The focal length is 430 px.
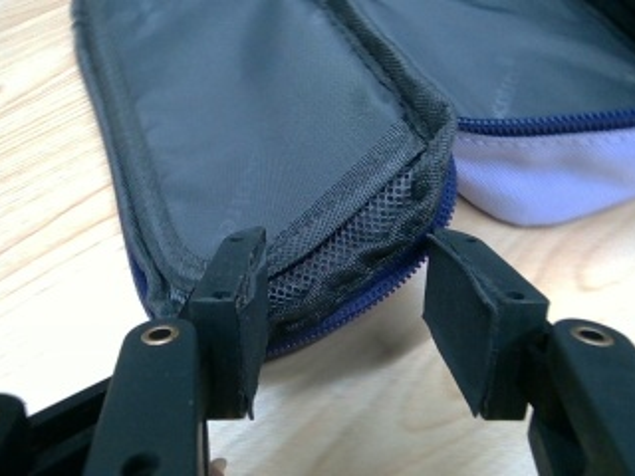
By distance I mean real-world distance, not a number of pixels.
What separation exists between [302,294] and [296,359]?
0.112ft

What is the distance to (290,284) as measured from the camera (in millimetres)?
95

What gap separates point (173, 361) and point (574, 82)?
6.55 inches

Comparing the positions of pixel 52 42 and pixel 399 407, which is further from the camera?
pixel 52 42

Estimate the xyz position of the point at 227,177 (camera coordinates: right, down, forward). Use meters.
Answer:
(-0.032, -0.021, 0.150)

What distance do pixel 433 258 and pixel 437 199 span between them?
0.045ft

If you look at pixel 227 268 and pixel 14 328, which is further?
pixel 14 328

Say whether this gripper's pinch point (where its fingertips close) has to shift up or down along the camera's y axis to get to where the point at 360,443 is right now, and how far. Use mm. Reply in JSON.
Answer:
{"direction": "down", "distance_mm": 46}

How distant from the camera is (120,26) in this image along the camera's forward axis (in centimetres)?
21.5

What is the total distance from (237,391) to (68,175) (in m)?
0.136

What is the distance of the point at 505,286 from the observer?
73 millimetres

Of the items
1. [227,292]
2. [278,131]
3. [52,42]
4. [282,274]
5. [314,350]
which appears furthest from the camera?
[52,42]

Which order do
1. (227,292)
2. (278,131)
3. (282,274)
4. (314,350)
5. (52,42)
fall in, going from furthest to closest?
(52,42) > (278,131) > (314,350) > (282,274) > (227,292)

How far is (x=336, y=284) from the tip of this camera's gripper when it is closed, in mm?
17

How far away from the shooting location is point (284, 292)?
0.313ft

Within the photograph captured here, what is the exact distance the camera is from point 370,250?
0.312ft

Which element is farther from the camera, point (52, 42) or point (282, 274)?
point (52, 42)

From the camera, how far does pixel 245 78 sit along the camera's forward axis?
0.581 ft

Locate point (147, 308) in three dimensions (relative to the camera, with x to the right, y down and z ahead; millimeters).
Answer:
(-46, 19, 116)

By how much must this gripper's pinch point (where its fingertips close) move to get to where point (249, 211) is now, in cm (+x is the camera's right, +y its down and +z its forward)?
(-2.8, -1.5, 2.1)

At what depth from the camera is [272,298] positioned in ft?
0.313

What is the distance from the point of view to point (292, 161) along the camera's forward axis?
137 millimetres

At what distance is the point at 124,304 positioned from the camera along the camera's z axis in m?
0.135

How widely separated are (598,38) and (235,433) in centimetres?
19.2

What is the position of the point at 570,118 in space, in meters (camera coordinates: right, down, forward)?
(0.055, -0.026, 0.095)

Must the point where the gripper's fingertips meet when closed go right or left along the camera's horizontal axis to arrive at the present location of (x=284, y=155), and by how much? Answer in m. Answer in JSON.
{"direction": "left", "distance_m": 0.018}

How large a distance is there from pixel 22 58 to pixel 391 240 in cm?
22.4
